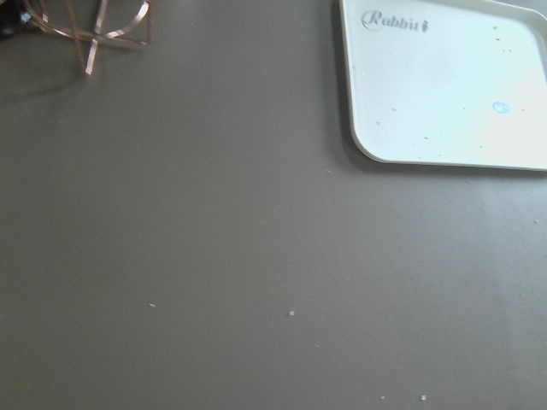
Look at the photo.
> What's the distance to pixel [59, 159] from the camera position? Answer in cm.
31.1
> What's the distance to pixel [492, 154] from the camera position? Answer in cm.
43.9
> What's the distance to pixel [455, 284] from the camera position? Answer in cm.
38.7
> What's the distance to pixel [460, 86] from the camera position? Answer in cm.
45.0
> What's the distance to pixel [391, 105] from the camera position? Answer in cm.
41.5
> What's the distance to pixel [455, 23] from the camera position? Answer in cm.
47.3
